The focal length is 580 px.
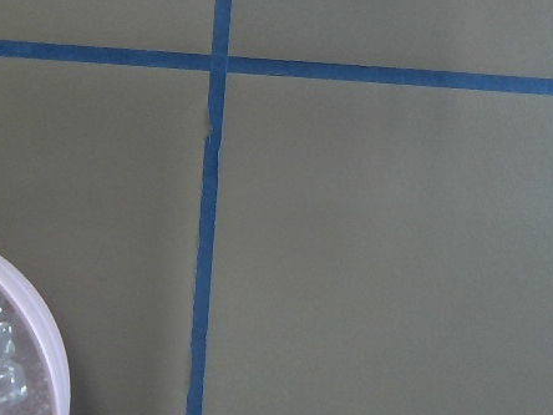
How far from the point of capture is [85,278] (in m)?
0.361

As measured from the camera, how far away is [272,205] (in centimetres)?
36.1

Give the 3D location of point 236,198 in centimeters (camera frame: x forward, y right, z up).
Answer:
(36.0, -2.5, 0.6)

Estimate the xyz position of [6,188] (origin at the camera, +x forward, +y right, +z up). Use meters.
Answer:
(0.356, -0.168, 0.012)

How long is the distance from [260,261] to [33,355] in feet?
0.455

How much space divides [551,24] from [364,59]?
0.389ft

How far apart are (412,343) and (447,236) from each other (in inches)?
2.80

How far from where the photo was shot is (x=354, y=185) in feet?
1.183

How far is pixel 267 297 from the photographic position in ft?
1.197

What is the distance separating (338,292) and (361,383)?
0.195 feet

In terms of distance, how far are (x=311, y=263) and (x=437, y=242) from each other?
80mm

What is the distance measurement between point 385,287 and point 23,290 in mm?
210

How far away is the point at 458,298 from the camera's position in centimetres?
36.8

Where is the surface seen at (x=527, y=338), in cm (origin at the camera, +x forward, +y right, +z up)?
(37.1, 15.8, -8.2)

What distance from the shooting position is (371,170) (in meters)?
0.360

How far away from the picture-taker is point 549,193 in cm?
36.4

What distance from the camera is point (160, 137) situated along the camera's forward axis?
0.356 metres

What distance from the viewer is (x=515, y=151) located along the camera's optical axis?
36.1 cm
